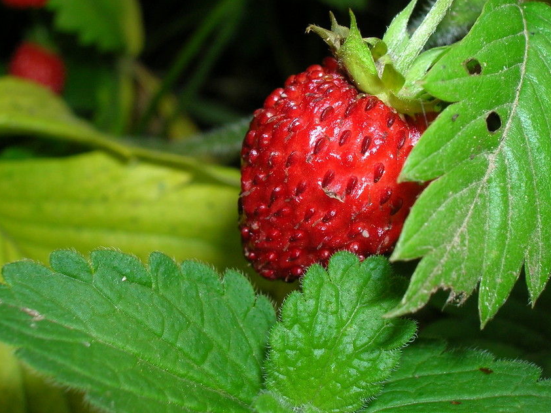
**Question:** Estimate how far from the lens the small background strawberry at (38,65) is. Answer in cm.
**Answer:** 13.7 cm

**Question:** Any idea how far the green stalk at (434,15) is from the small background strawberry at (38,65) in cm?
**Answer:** 8.1 cm

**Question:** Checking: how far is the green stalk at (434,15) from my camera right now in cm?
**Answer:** 7.1 cm

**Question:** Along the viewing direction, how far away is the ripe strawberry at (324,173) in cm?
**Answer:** 7.2 cm

